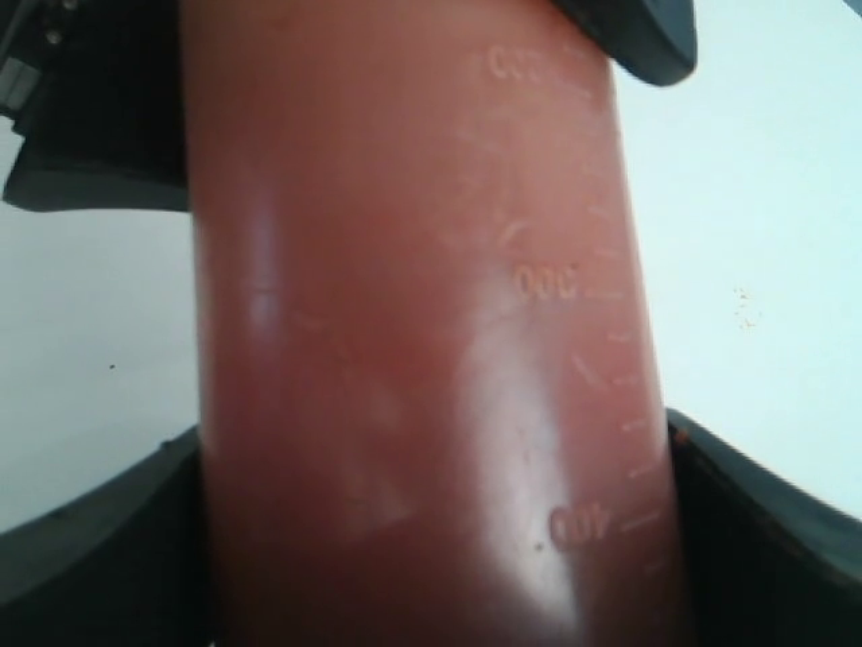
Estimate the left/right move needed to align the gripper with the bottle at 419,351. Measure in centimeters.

Left 0.3 cm.

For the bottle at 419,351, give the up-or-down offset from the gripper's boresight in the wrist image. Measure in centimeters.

Up 4.3 cm.

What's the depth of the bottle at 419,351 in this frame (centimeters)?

7.2 cm.

